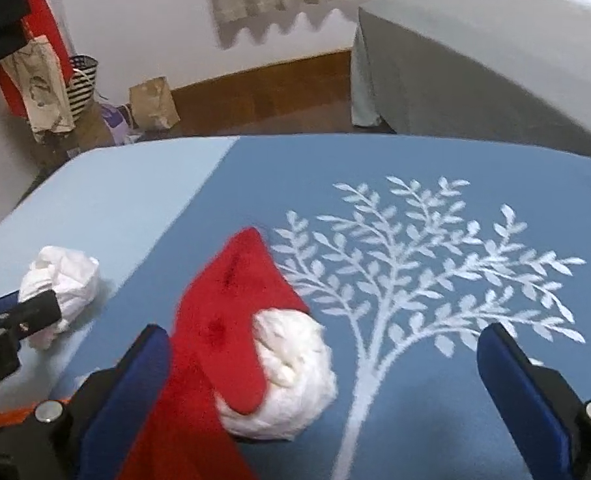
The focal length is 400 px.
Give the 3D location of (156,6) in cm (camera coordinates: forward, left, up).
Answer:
(160.0, 69.3, 110.3)

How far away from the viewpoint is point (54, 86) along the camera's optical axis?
109.1cm

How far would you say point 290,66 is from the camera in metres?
1.858

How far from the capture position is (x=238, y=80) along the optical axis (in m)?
1.873

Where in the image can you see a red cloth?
(227, 316)

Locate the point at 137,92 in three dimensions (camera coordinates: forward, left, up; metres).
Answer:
(1.783, 0.796, 0.721)

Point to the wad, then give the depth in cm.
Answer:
[62,277], 20.2 cm

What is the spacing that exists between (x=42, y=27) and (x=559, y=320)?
1.460m

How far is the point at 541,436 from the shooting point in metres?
0.068

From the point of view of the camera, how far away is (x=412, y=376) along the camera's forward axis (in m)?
0.163

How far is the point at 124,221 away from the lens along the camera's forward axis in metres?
0.309

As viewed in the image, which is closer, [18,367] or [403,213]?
[18,367]

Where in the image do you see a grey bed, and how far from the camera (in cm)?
(551, 75), 51.7 cm

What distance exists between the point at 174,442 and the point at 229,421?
22 mm

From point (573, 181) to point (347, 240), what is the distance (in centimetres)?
17.3

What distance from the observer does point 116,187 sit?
14.22 inches

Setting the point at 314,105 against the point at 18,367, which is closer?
the point at 18,367

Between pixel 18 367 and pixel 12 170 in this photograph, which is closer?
pixel 18 367

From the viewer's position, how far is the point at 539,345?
0.155 m

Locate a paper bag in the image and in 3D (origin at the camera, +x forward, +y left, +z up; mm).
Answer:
[154,101], at (1763, 688, 658)

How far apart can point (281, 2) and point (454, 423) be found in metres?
1.887
